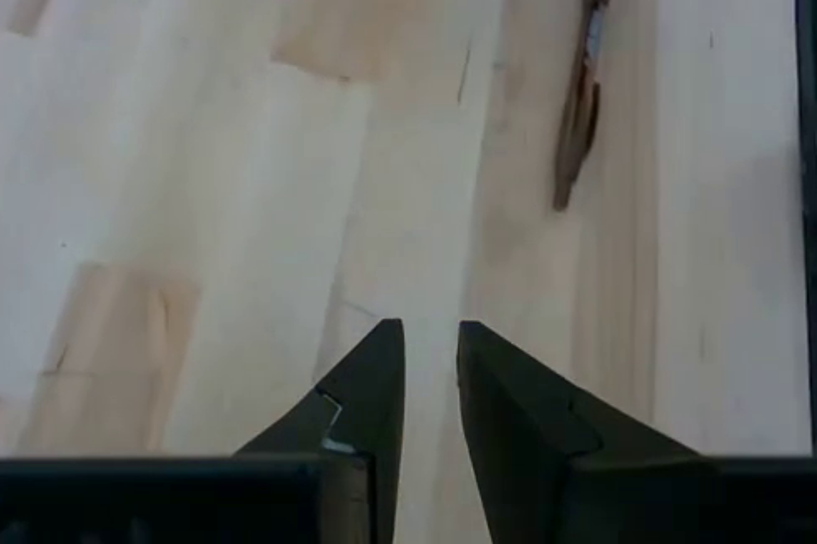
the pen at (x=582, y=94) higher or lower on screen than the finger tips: higher
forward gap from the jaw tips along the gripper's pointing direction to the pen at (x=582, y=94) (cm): 14.9
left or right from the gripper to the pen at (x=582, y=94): right
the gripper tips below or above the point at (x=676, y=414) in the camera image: above
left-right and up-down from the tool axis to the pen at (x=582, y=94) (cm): right by 7.7, then up by 3.9
